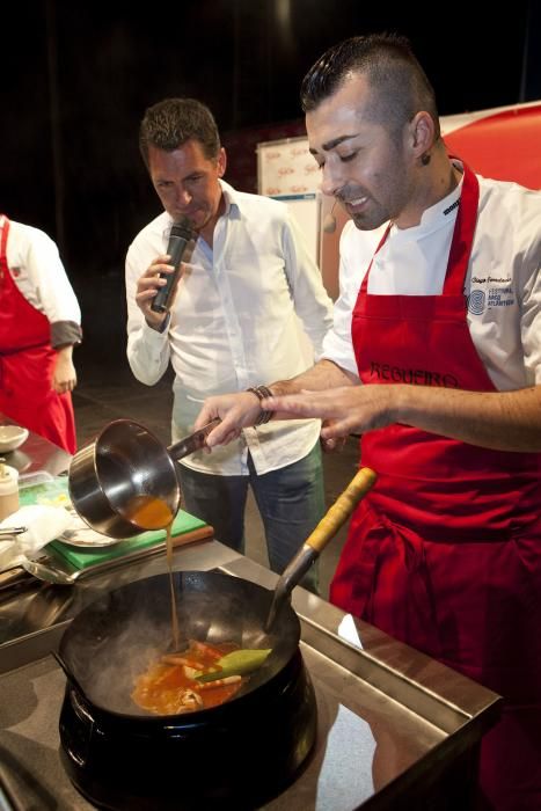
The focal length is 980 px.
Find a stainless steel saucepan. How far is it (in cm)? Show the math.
Pixel: (129, 479)
Edges: (78, 512), (219, 421)
Span in the image = sqrt((219 - 78)^2 + (512 - 421)^2) = 168 px
Actual span: about 27.7 cm
Depth = focal length * actual span / span in the image = 980 * 27.7 / 168 = 161.6 cm
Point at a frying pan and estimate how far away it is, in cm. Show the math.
Pixel: (198, 612)
Edges: (66, 672), (374, 480)
Span in the image = sqrt((374 - 66)^2 + (672 - 480)^2) = 363 px
Actual span: about 52.7 cm
Depth = focal length * actual span / span in the image = 980 * 52.7 / 363 = 142.3 cm
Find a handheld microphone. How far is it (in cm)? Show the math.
Pixel: (175, 261)
Edges: (159, 312), (187, 217)
Span in the image = sqrt((187 - 159)^2 + (312 - 217)^2) = 99 px
Actual span: about 19.7 cm
Depth = focal length * actual span / span in the image = 980 * 19.7 / 99 = 195.0 cm
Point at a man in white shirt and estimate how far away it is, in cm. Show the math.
Pixel: (227, 328)
Edges: (178, 99), (276, 568)
Span in the image = sqrt((276 - 178)^2 + (568 - 99)^2) = 479 px
Actual span: about 112.1 cm
Depth = focal length * actual span / span in the image = 980 * 112.1 / 479 = 229.3 cm
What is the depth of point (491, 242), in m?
1.593
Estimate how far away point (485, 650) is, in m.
1.646
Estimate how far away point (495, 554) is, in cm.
163.5
